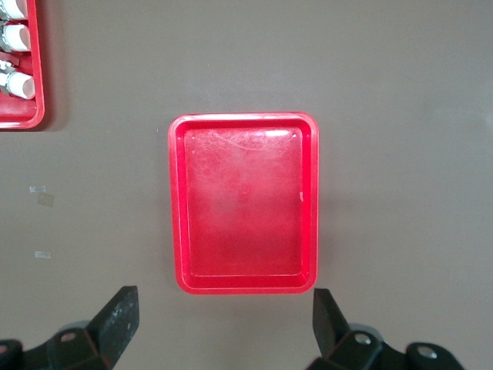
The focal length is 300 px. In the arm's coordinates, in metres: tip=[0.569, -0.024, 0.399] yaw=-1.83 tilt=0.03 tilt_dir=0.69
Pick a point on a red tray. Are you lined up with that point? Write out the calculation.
Red tray: pixel (245, 208)
Where the gripper would land: (246, 197)
Gap right in the picture ≈ -0.004 m
Gap up in the picture ≈ -0.022 m
Picture right, in the arm's axes = (cos(yaw), sin(yaw)) = (cos(-1.83), sin(-1.83)) = (-0.256, -0.967)
Picture up, in the arm's axes = (-sin(yaw), cos(yaw)) = (0.967, -0.256)
Move = gap right · picture right + gap up · picture up = -0.004 · (-0.256, -0.967) + (-0.022) · (0.967, -0.256) = (-0.020, 0.009) m
New position = tip + move = (0.569, -0.024) + (-0.020, 0.009) = (0.549, -0.015) m
Length of the move = √((-0.020)² + 0.009²) = 0.022 m
Lined up (within 0.02 m)? 0.022 ≥ 0.02, so no
